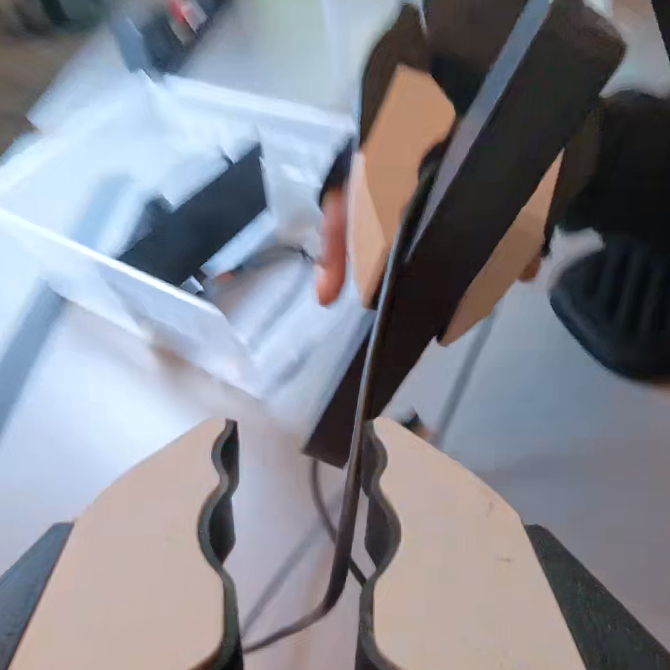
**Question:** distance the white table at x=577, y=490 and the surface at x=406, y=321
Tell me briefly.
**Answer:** Somewhere around 22.8 cm.

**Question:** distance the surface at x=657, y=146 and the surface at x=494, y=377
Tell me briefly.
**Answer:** Somewhere around 16.4 cm.

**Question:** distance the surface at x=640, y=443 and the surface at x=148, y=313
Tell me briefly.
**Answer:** Somewhere around 36.3 cm.

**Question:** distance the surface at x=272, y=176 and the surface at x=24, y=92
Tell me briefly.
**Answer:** Somewhere around 270.9 cm.

